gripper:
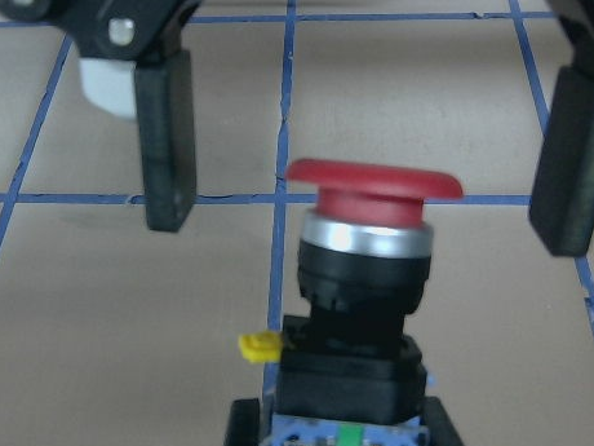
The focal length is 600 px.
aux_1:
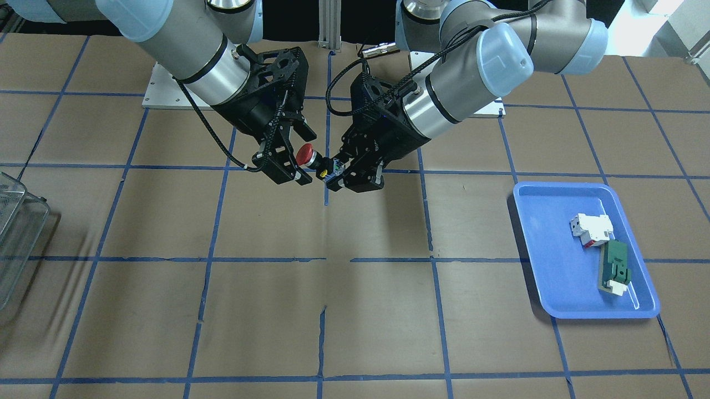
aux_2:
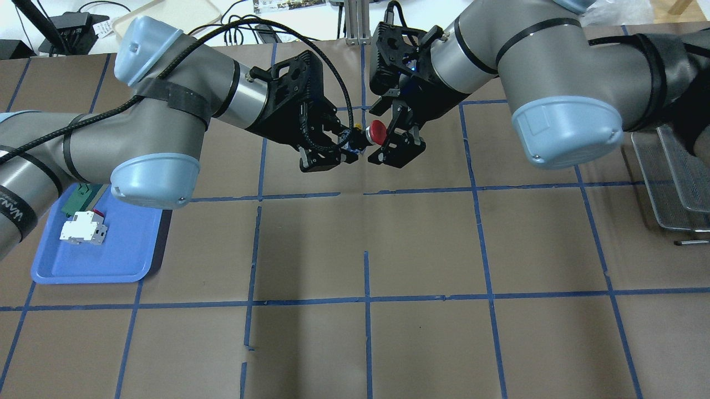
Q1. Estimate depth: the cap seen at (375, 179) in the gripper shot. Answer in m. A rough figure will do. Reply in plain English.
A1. The cap seen at (375, 179) in the gripper shot is at a depth of 0.12 meters.

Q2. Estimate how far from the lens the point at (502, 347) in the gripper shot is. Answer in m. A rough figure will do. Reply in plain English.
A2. The point at (502, 347) in the gripper shot sits 0.44 meters from the camera.

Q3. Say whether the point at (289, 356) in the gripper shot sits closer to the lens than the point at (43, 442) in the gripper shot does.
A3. Yes

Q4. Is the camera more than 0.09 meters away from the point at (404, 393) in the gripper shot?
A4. Yes

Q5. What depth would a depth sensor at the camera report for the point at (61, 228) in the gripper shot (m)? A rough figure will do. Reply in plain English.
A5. The camera is separated from the point at (61, 228) in the gripper shot by 0.51 meters.

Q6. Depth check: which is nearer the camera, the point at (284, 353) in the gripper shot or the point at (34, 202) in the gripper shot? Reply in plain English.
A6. The point at (284, 353) in the gripper shot and the point at (34, 202) in the gripper shot differ in depth, and the closer of them is the point at (284, 353) in the gripper shot.

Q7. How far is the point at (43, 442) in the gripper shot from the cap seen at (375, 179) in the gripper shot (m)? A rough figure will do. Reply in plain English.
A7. The segment joining the point at (43, 442) in the gripper shot and the cap seen at (375, 179) in the gripper shot has a length of 0.38 meters.

